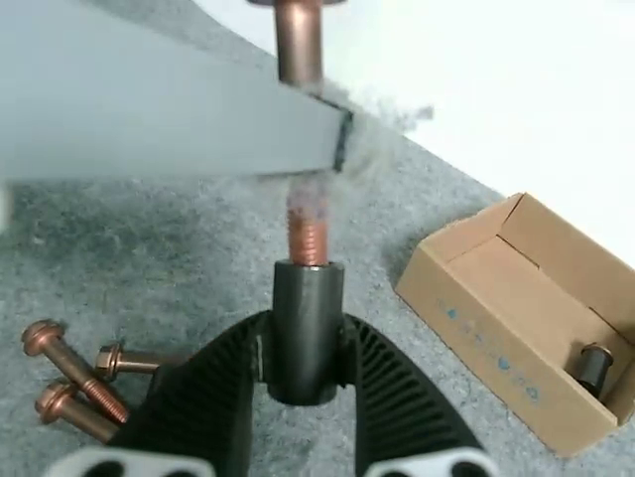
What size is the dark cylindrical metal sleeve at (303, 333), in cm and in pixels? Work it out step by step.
True span: about 3.5 cm
Edge pixels: (297, 404), (310, 267)
Span in pixels = sqrt((310 - 297)^2 + (404 - 267)^2) = 138 px
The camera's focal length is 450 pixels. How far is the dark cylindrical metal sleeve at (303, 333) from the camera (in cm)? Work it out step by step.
Distance = focal length * true span / span in pixels = 450 * 3.5 / 138 = 11.4 cm
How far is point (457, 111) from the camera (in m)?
0.474
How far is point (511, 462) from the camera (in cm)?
25.7
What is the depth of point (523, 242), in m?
0.401
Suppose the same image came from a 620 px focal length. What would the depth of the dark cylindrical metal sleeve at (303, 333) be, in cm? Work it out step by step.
Distance = focal length * true span / span in pixels = 620 * 3.5 / 138 = 15.7 cm
